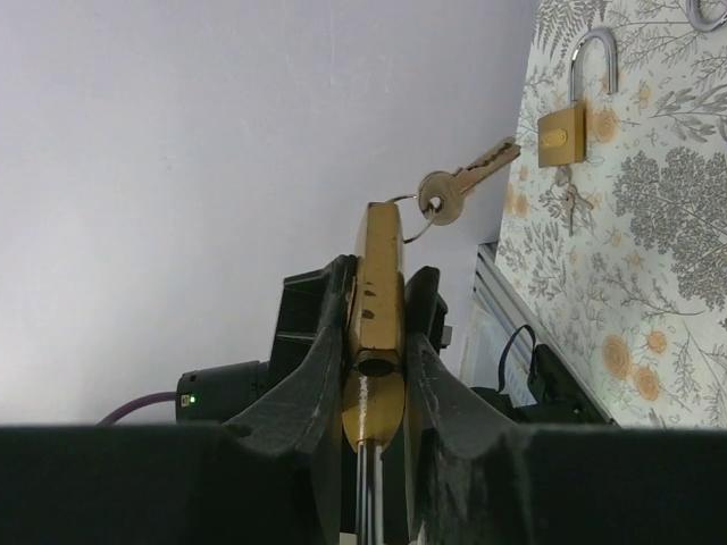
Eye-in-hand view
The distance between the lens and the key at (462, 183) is 19.1 centimeters.
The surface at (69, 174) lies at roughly 57.3 centimeters from the camera.
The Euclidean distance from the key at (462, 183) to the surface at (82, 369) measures 71.2 centimeters.
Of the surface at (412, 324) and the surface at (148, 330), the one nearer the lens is the surface at (412, 324).
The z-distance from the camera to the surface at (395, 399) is 12.8 centimeters.
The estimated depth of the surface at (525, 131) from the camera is 55.7 centimeters.
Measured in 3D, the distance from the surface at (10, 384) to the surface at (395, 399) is 78.9 centimeters.
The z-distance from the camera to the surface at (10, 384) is 71.4 centimeters.
